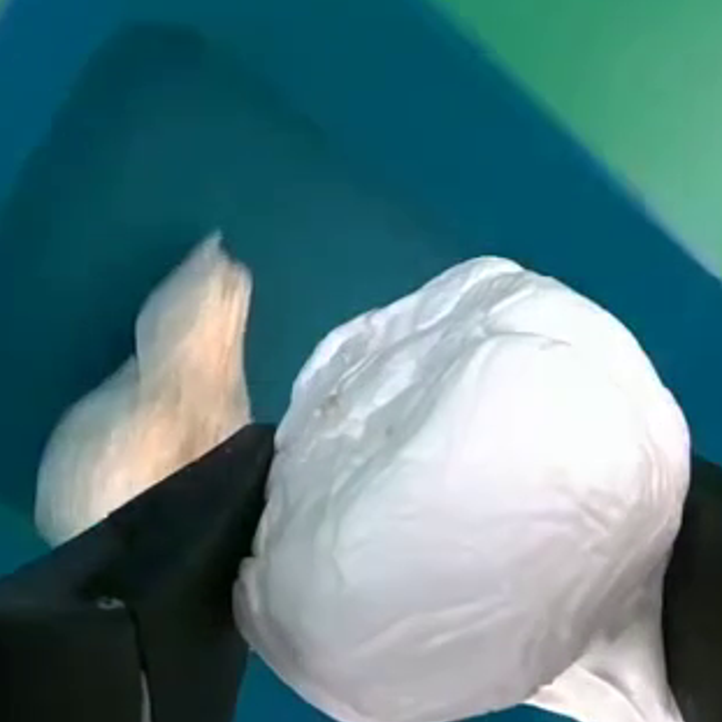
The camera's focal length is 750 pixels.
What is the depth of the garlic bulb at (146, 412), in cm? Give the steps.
Actual span ≈ 5.9 cm
Endpoints: (37, 527), (247, 307)
Span in pixels = √((247 − 37)² + (527 − 307)²) = 304 px
Distance = focal length × actual span ÷ span in pixels = 750 × 5.9 ÷ 304 = 14.6 cm
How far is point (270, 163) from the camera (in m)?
0.17
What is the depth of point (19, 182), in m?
0.15
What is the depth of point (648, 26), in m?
0.20
